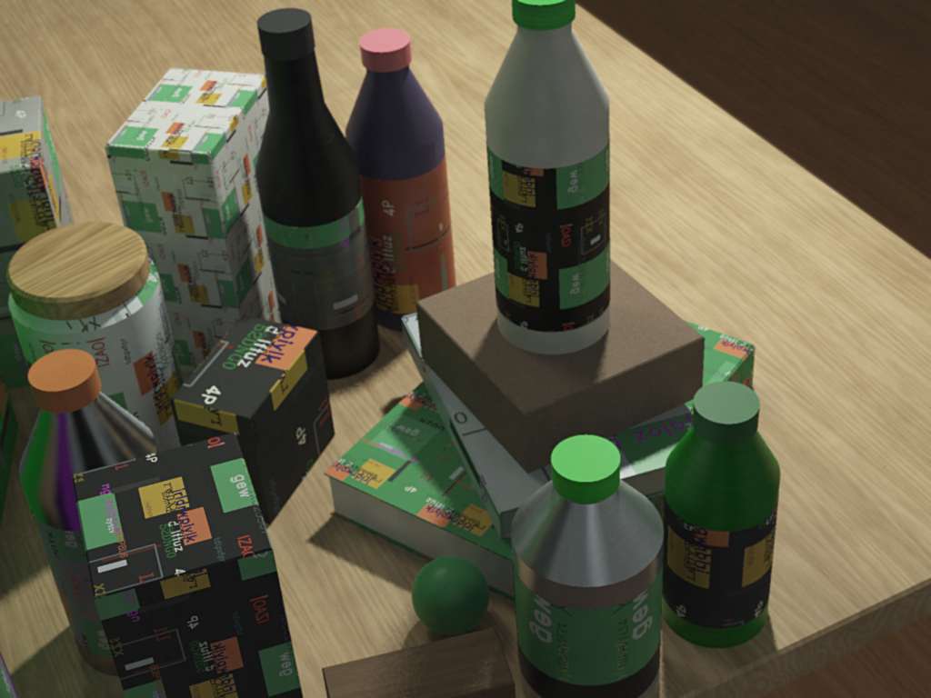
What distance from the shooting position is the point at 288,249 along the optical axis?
87.6cm

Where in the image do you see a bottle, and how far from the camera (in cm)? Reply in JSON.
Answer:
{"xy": [549, 184], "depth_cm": 72.5}

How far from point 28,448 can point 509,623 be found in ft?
0.843

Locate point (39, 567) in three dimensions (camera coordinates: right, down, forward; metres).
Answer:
(-0.235, 0.121, 0.822)

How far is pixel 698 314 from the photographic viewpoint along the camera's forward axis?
964 mm

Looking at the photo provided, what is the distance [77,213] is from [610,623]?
1.988ft

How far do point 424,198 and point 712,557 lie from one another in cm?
31.2

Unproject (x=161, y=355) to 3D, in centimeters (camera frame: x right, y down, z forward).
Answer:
(-16.8, 0.4, 82.6)

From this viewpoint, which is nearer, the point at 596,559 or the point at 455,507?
the point at 596,559

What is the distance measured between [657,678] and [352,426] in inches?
10.34

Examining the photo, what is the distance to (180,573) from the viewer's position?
0.542 meters

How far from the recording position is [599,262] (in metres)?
0.768

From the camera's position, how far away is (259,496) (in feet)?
2.706

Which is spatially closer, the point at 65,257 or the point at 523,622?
the point at 523,622

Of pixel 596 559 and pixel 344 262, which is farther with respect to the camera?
pixel 344 262

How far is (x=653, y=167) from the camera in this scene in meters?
1.106

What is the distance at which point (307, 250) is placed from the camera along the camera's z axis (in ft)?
2.864

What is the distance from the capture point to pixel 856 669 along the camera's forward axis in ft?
5.860
